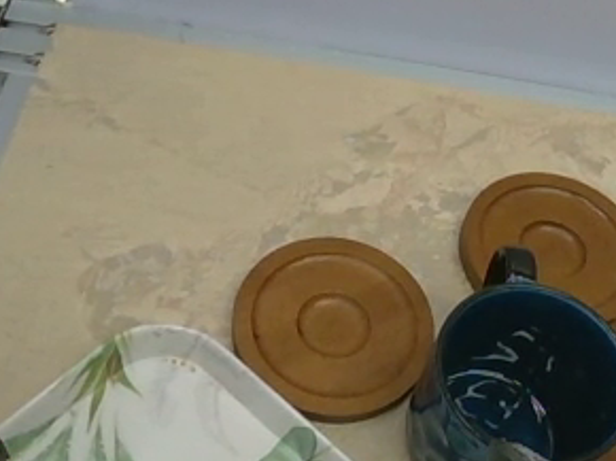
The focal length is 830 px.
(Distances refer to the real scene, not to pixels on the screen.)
The direct distance between the spot at [258, 321] and the spot at [230, 171] works out to 11.2 cm.
In this photo, of the spot at [398, 275] and the spot at [502, 30], the more distant one is the spot at [502, 30].
The distance from the camera to the spot at [489, 442] is 34.2 cm.
The image puts the spot at [258, 321] at a depth of 44.2 cm.
The camera is separated from the spot at [230, 171] by 51.1 cm.
The spot at [555, 264] and the spot at [321, 137] sit about 16.4 cm from each other.
